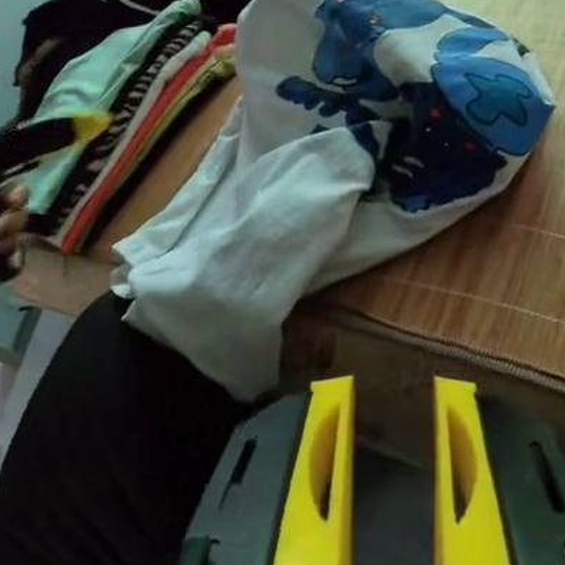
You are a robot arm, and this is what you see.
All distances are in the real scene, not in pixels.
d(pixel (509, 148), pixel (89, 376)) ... 37.7 cm.
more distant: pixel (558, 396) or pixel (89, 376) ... Pixel (89, 376).
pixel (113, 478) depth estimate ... 30.0 cm.
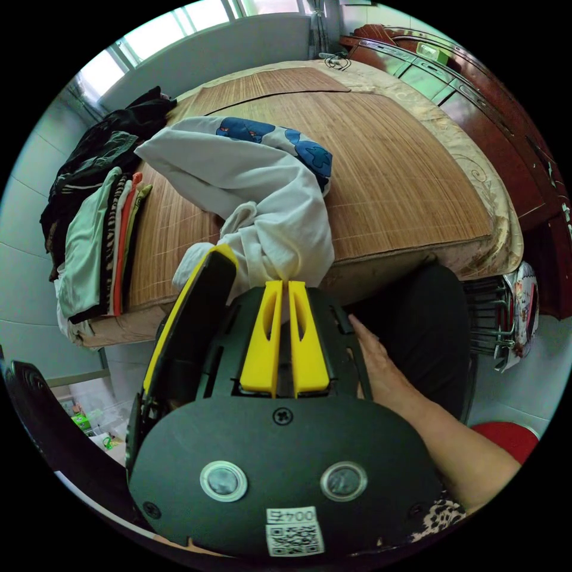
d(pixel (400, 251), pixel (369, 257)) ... 6.9 cm.
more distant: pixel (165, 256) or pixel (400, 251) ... Pixel (165, 256).
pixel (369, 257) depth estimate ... 26.6 cm.
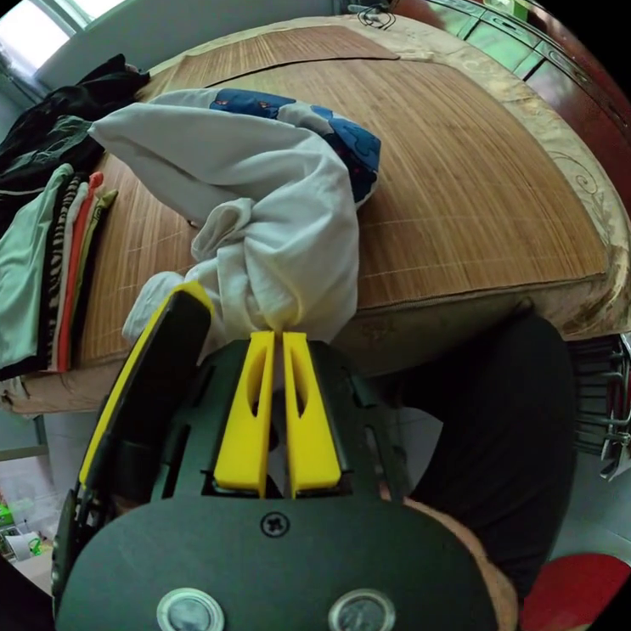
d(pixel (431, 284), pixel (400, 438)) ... 65.7 cm.
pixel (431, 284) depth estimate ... 26.8 cm.
